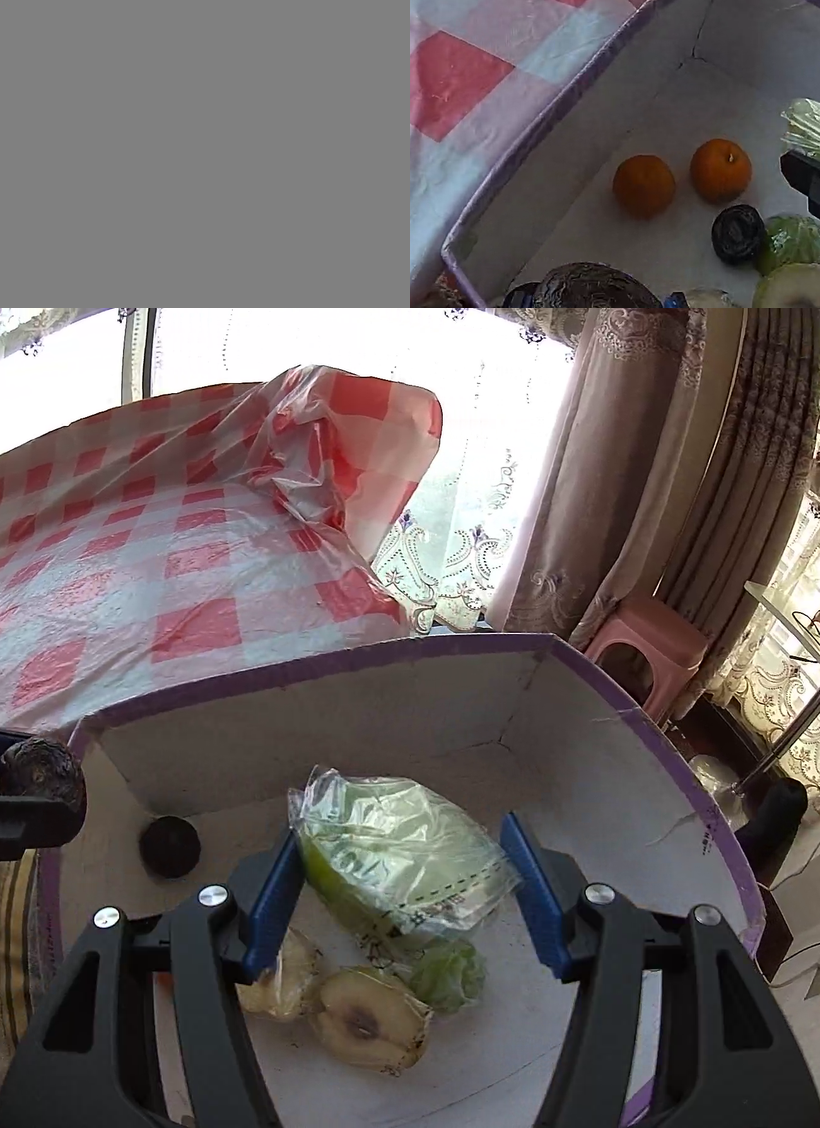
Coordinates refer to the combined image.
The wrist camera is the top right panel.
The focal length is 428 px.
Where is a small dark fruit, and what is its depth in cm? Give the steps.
Pixel: (739, 231)
Endpoints: (735, 205), (742, 264)
Apparent span = √((742 - 735)² + (264 - 205)²) = 59 px
Physical span ≈ 4.0 cm
Depth = focal length · physical span / apparent span = 428 · 4.0 / 59 = 29.0 cm
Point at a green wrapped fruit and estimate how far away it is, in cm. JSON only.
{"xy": [797, 240], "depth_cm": 26.3}
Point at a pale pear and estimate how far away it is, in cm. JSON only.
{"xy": [797, 306], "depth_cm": 23.5}
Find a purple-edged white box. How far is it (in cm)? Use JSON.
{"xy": [531, 150], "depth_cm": 18.1}
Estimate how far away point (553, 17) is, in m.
0.221
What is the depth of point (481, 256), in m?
0.184
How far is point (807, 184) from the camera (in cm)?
16.0
